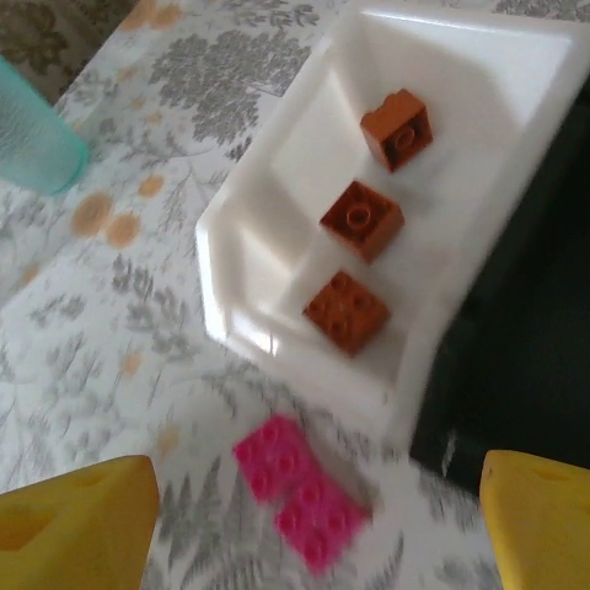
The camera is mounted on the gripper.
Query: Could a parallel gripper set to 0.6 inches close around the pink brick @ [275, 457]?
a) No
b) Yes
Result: a) No
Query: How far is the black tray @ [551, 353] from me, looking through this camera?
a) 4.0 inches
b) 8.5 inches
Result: b) 8.5 inches
